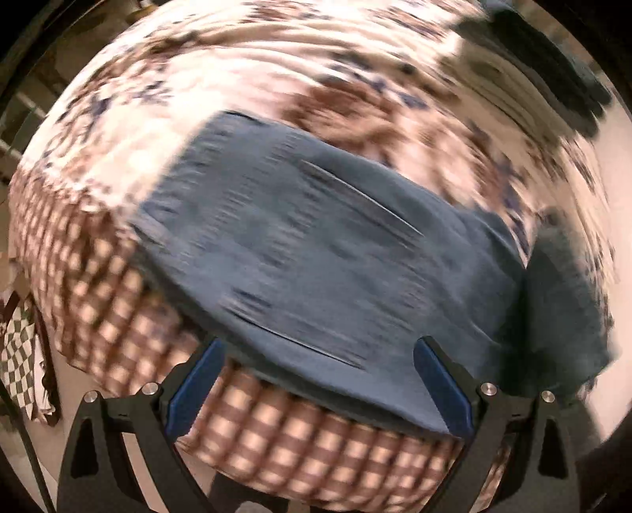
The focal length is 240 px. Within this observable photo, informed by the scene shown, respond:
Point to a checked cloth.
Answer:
(20,355)

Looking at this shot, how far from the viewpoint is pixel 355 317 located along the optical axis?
19.0cm

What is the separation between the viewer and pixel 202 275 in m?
0.170

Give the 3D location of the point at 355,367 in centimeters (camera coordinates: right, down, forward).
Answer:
(3.0, 8.3, 18.1)

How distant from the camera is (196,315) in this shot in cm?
17.0

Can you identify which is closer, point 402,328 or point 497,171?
point 402,328

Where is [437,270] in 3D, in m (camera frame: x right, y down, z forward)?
(0.110, 0.004, 0.203)

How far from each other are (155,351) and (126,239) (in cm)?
11.2

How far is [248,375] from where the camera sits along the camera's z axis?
0.574ft

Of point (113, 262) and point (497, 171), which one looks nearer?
point (113, 262)

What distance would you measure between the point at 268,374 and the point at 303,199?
149 millimetres

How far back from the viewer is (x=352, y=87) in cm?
25.9

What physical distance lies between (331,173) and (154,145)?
0.730ft

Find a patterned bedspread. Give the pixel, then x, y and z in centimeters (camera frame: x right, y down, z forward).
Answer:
[245, 79], at (-10.2, -26.0, 24.6)

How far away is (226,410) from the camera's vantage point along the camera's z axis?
0.164 m

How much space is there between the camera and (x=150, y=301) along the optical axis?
0.174 m

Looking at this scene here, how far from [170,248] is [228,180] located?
76 millimetres

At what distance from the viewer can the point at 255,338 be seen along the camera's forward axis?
0.557 feet
